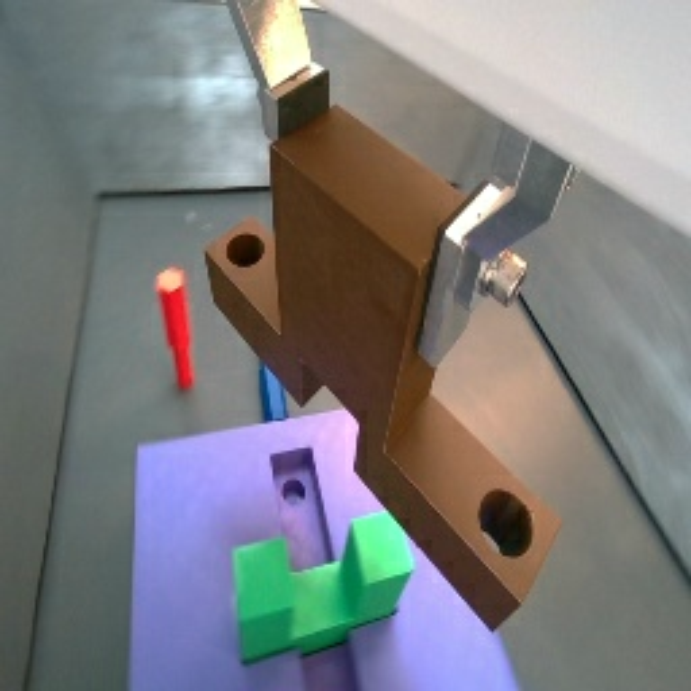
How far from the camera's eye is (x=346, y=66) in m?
0.65

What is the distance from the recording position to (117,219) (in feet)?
1.79

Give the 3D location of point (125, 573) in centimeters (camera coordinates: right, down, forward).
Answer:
(-16.3, 13.0, 32.2)

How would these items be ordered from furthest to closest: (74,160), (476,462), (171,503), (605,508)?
(74,160), (605,508), (171,503), (476,462)

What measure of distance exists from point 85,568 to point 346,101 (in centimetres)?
56.9

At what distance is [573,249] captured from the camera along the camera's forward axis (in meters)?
0.55

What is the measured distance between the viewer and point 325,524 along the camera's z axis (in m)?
0.32

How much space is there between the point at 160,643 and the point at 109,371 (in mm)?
237

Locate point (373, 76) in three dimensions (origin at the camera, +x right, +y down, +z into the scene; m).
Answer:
(0.057, -0.319, 0.657)

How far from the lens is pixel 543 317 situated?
0.54 metres

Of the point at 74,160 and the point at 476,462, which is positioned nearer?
the point at 476,462

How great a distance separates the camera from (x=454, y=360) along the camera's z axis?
493 millimetres

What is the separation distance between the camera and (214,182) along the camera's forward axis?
0.60m

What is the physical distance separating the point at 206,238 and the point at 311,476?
0.31 metres

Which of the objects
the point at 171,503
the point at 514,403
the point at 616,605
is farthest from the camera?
the point at 514,403

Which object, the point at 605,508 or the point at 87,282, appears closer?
the point at 605,508

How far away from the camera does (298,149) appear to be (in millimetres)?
139

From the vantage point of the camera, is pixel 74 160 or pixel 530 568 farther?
pixel 74 160

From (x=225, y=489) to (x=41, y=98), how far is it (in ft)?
1.61

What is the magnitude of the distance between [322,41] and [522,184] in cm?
63.0

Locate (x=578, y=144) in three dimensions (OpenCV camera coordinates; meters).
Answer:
(0.036, -0.023, 0.062)

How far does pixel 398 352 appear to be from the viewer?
135 millimetres

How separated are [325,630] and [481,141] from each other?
0.67 m
